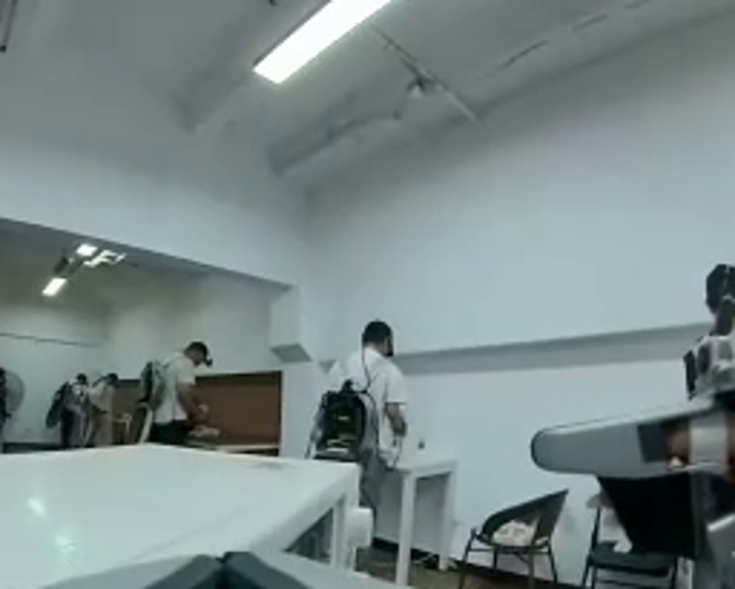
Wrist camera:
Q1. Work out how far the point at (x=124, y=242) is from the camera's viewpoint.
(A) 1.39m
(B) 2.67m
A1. B

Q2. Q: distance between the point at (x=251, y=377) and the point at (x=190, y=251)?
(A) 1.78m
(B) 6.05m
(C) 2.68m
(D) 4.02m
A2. A

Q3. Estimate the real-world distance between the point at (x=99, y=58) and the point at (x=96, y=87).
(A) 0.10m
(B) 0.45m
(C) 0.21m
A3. C

